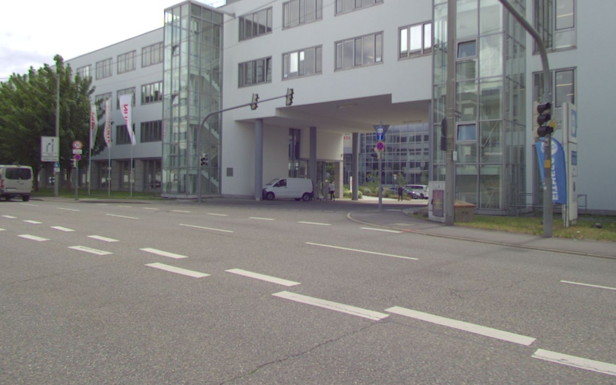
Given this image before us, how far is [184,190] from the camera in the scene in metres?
37.3

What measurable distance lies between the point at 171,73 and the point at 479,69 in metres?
23.6

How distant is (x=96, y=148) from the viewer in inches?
1701

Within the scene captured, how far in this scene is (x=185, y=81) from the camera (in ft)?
135

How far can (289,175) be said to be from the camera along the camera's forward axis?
38.2m

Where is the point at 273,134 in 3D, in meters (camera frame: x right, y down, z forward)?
(-2.99, -5.01, 40.69)

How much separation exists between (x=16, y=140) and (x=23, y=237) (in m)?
36.9

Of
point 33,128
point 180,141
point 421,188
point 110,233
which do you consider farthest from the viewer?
point 421,188

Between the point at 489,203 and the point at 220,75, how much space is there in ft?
77.4

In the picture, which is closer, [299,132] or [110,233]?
[110,233]

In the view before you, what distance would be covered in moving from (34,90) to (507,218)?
138 ft

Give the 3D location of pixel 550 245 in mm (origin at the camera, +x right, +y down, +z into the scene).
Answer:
(4996, 1049, 9644)

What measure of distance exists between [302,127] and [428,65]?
18727 mm

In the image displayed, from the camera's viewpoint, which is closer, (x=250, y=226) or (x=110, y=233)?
(x=110, y=233)

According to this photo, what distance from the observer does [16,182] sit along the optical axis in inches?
1200

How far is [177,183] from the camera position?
113 feet

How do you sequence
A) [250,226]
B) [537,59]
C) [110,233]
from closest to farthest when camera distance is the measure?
[110,233] < [250,226] < [537,59]

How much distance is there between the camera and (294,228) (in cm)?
1225

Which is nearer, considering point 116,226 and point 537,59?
point 116,226

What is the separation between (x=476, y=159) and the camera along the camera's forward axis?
21.9 m

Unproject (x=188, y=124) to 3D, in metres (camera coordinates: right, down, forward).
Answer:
(-8.77, -4.83, 33.79)

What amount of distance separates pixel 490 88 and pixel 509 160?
3.40 meters

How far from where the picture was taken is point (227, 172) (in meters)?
36.7
